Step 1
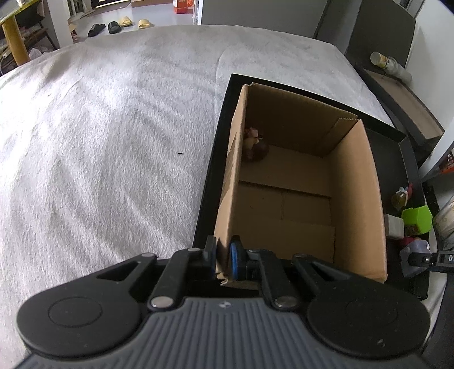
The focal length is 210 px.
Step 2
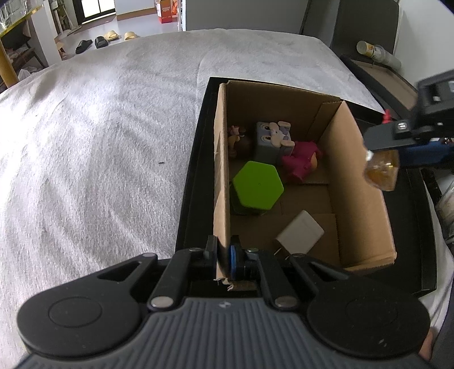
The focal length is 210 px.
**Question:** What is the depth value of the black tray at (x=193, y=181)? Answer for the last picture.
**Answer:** The depth is 234 millimetres.

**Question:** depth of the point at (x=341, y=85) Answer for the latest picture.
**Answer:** That's 385 millimetres.

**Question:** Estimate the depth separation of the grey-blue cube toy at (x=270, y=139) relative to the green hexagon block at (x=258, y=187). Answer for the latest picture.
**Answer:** Looks like 38 millimetres.

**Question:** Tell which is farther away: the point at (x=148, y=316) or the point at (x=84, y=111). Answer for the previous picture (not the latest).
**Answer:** The farther one is the point at (x=84, y=111).

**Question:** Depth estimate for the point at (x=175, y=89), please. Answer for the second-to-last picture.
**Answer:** Approximately 327 millimetres.

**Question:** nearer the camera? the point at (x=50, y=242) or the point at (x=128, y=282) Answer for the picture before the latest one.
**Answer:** The point at (x=128, y=282), by the look of it.

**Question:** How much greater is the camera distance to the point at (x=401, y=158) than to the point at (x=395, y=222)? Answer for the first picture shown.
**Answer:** 81 millimetres more distance.

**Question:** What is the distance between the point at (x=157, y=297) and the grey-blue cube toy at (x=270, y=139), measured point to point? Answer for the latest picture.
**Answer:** Best guess: 205 millimetres.

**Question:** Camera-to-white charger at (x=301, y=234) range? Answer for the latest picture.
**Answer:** Approximately 197 millimetres.

